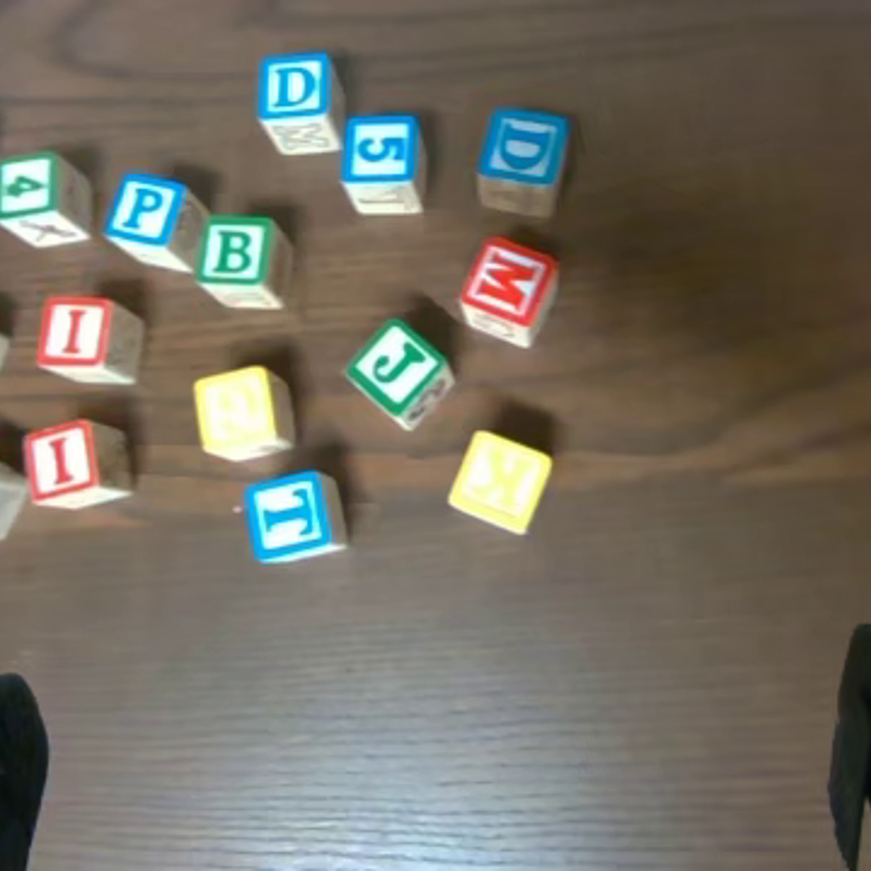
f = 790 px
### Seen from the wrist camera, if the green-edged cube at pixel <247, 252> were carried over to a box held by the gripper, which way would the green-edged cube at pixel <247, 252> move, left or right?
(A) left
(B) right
B

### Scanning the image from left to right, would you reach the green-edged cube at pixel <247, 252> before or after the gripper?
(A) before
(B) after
A

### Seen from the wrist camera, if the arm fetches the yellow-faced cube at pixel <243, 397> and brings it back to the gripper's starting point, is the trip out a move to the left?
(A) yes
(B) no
A

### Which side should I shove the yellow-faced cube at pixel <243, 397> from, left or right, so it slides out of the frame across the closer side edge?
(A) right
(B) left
A

